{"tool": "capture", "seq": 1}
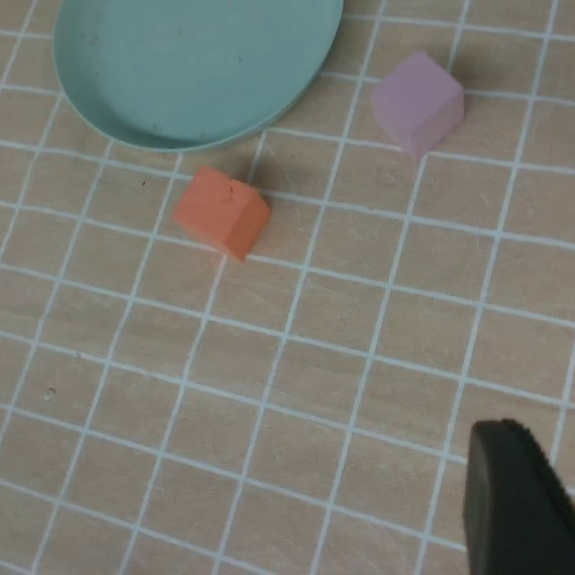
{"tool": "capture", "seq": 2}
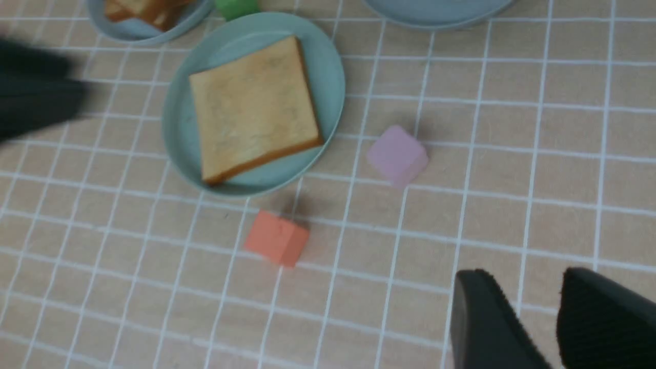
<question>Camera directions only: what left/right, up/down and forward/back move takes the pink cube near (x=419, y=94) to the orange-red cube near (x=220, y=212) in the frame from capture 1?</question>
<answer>10.4 cm to the left, 6.0 cm down, 1.0 cm forward</answer>
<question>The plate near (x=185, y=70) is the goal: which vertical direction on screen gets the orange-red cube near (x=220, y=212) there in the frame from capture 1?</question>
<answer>up</answer>
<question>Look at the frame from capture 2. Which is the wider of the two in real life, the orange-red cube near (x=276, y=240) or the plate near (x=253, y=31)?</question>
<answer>the plate</answer>
